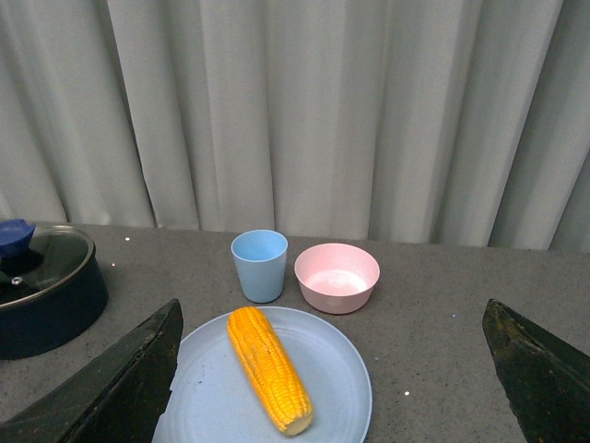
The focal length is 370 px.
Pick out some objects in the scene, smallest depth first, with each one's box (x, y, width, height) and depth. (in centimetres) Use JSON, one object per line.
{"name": "yellow corn cob", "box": [228, 306, 85, 130], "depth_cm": 38.4}
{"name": "light blue plate", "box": [153, 306, 219, 137], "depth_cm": 38.6}
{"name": "dark pot with lid", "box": [0, 220, 108, 139], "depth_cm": 42.3}
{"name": "blue cup", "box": [231, 230, 57, 73], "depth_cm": 54.8}
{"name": "pink bowl", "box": [294, 243, 86, 71], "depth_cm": 56.4}
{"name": "gray curtain", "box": [0, 0, 590, 251], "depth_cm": 57.1}

